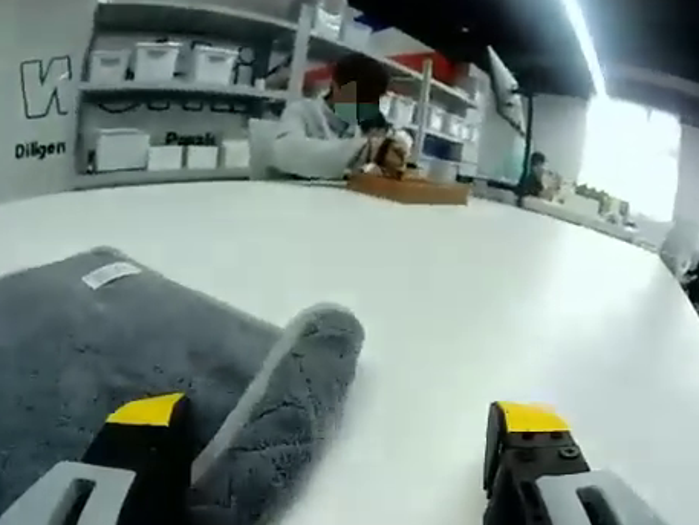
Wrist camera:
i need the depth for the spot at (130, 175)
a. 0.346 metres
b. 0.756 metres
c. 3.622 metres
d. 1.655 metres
d. 1.655 metres
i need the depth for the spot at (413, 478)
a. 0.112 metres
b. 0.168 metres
a. 0.112 metres
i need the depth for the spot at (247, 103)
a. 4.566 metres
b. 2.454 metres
b. 2.454 metres
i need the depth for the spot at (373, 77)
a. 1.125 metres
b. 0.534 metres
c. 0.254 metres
a. 1.125 metres
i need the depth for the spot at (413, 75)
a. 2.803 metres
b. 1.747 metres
a. 2.803 metres
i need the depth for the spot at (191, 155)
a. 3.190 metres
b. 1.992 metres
b. 1.992 metres
